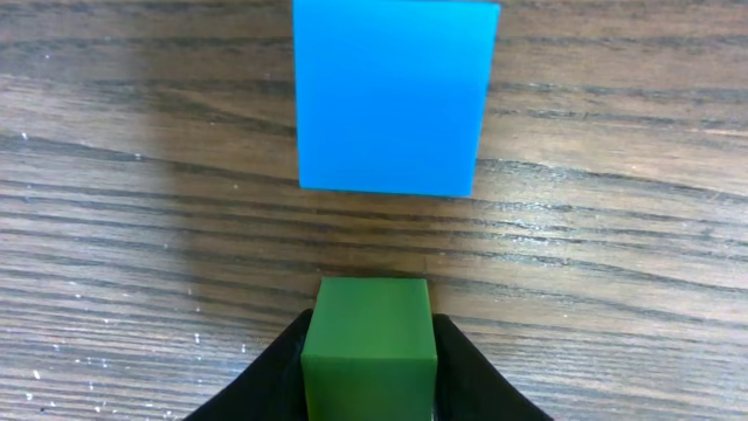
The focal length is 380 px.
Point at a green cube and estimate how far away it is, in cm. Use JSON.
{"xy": [369, 346], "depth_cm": 7.3}
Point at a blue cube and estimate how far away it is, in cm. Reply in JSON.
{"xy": [393, 54], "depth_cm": 5.1}
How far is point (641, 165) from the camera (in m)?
0.08
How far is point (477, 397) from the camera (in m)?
0.06
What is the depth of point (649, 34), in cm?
7.1
